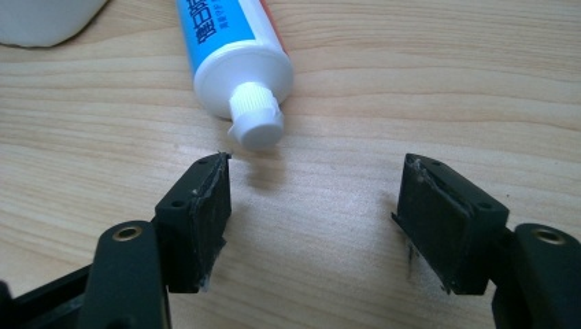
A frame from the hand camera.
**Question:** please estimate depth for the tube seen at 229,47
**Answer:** 0.096 meters

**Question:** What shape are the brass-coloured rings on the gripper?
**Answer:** The brass-coloured rings are round.

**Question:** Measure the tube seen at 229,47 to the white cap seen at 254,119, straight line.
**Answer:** 0.026 meters

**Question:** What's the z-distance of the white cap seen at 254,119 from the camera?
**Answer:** 0.094 meters

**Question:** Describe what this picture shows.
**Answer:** Two black gripper fingers are open over a light wooden surface, with a white and blue capped tube lying beyond them and part of a white object at the top left.

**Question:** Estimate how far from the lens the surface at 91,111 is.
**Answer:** 0.133 meters

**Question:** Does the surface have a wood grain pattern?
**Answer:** Yes, the surface has a light wood grain pattern.

